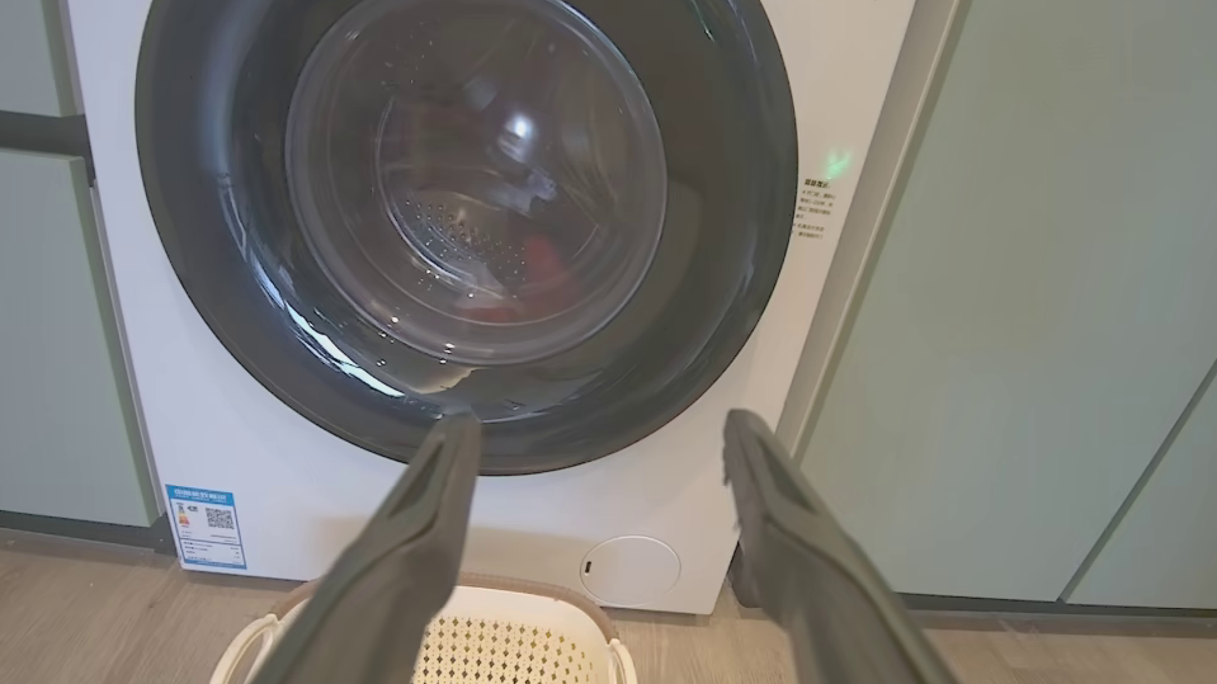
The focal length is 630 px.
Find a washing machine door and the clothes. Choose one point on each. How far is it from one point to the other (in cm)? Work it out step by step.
Washing machine door: pixel (465, 171), depth: about 50.9 cm
Clothes: pixel (542, 268), depth: about 54.0 cm
Offset in the image plane: about 9.5 cm
Depth offset = 54.0 - 50.9 = 3.1 cm
Total distance = sqrt(offset in the image plane^2 + depth offset^2) = sqrt(9.5^2 + 3.1^2) = 10.0 cm
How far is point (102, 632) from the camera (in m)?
0.628
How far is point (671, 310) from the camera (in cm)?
51.4
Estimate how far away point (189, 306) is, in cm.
52.6
